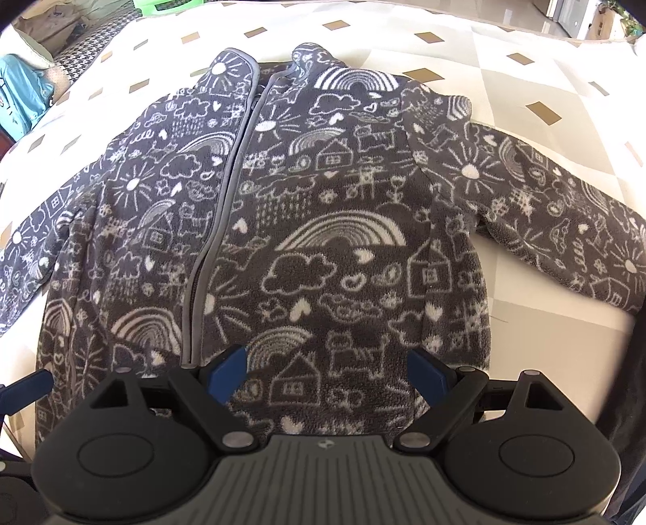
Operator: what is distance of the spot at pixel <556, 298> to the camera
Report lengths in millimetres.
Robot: Measured from the camera, the spot at pixel <556, 298> is 174 millimetres away.
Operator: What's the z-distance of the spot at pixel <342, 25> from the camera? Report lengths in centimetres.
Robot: Along the camera's viewing axis, the spot at pixel <342, 25> is 40.0 centimetres out.
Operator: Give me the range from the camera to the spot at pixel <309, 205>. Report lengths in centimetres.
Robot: The spot at pixel <309, 205> has a depth from the camera of 21.5 centimetres.
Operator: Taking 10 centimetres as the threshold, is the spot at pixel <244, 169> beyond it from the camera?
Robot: Yes.
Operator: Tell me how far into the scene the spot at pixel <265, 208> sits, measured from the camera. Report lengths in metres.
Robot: The estimated depth of the spot at pixel <265, 208> from the camera is 0.216 metres.
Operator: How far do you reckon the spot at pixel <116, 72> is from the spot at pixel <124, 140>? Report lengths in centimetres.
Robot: The spot at pixel <124, 140> lies at a distance from the spot at pixel <116, 72> of about 46.2 centimetres.
